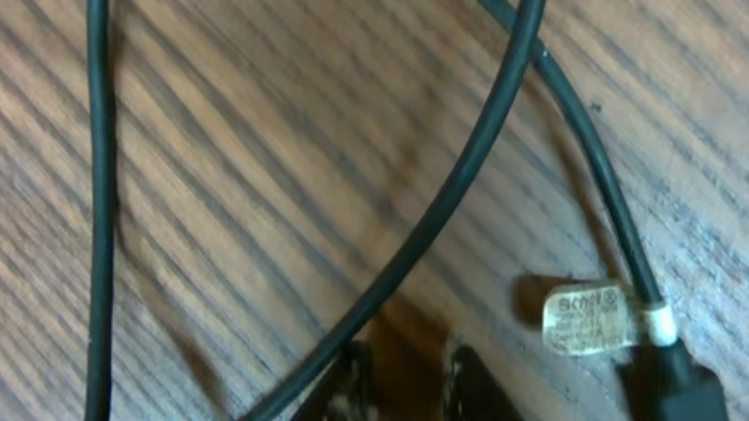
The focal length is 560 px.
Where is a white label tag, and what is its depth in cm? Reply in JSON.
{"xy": [590, 322], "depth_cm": 9.6}
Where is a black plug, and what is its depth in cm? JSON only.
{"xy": [674, 389], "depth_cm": 9.3}
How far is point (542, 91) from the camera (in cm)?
10.0
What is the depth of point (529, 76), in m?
0.100
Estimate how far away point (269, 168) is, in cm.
10.1
